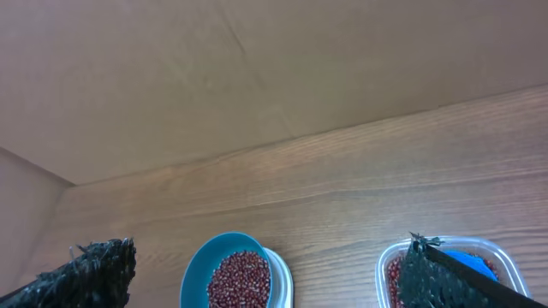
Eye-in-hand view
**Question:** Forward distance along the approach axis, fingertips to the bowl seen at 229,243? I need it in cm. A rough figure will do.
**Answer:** 31 centimeters

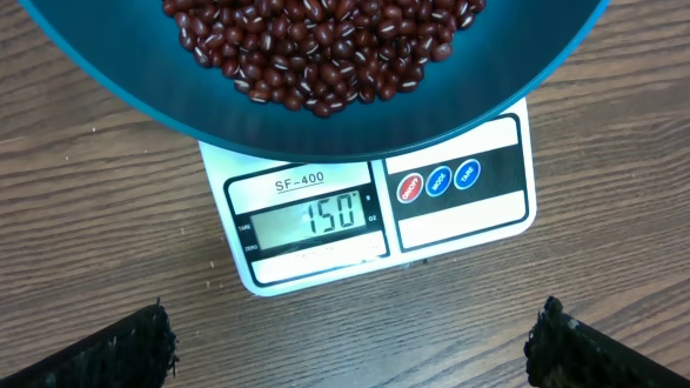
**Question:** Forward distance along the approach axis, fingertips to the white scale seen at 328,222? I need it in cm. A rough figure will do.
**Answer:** 9 centimeters

